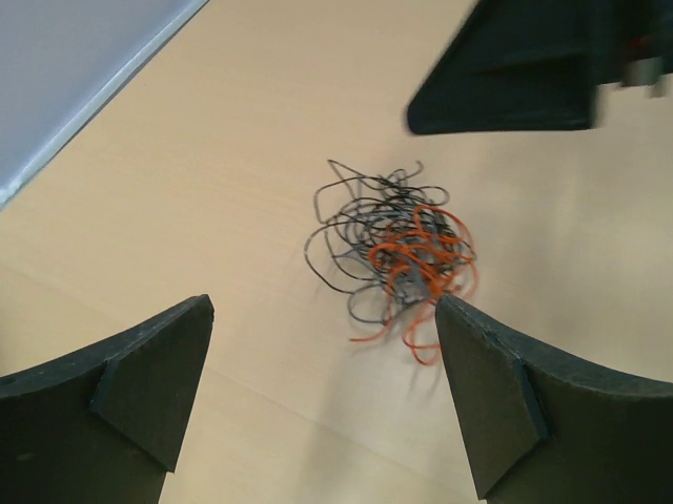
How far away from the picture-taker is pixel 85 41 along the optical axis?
18.90 inches

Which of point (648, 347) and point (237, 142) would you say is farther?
point (237, 142)

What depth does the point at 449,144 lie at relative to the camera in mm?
376

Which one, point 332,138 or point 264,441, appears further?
point 332,138

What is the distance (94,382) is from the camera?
79 mm

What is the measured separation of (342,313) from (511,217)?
6.11 inches

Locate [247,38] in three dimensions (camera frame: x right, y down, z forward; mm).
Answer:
(-116, -278, 516)

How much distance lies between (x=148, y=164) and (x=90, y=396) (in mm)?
396

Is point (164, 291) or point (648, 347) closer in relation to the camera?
point (648, 347)

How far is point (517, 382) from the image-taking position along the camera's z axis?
8.4 cm

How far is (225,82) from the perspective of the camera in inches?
18.70

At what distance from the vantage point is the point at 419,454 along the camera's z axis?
0.253m

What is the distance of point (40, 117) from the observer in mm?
462

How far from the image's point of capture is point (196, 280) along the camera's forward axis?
1.122 feet

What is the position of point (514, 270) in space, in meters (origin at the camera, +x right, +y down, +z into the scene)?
(0.130, 0.009, 0.305)

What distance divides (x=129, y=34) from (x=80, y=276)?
349 mm

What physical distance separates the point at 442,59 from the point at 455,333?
0.364 ft
